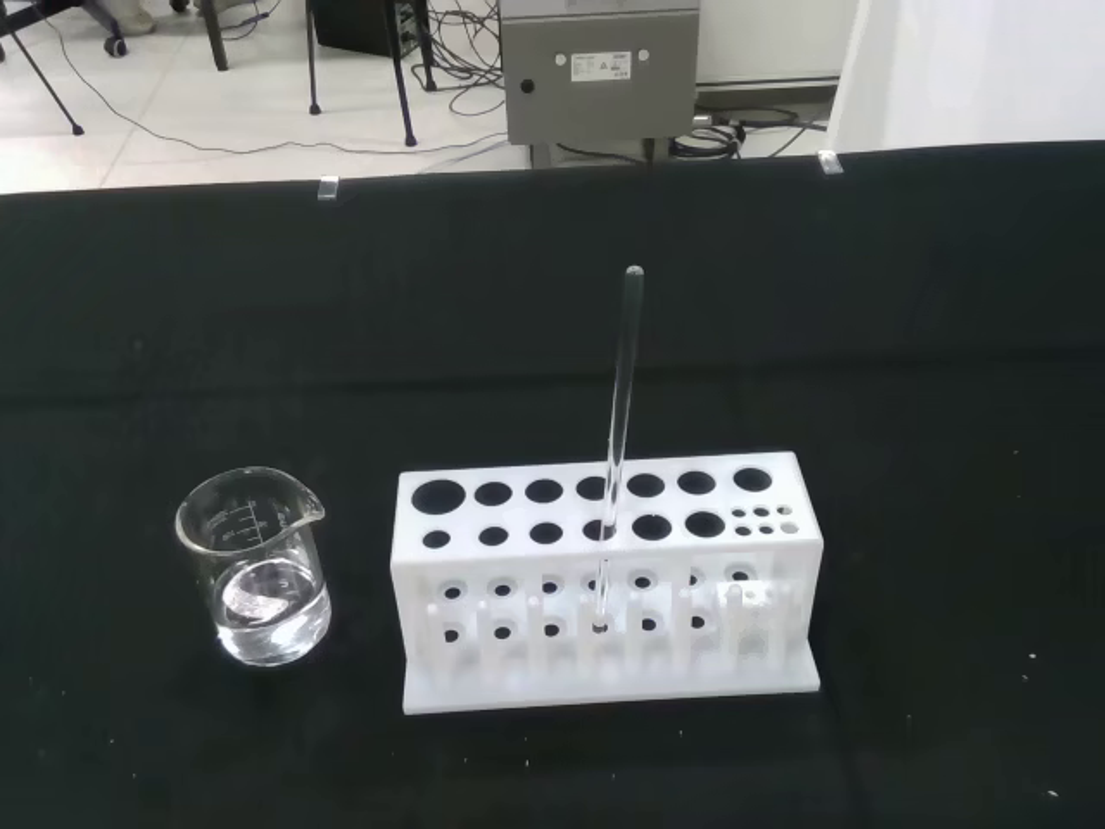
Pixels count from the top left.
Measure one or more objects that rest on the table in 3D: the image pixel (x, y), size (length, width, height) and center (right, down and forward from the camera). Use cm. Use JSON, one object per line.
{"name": "white test tube rack", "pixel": [508, 593], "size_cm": [22.4, 9.7, 9.0], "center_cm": [3.0, 9.5, 59.2]}
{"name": "glass beaker", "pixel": [247, 534], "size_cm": [7.2, 6.4, 9.5], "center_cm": [-16.4, 9.2, 60.0]}

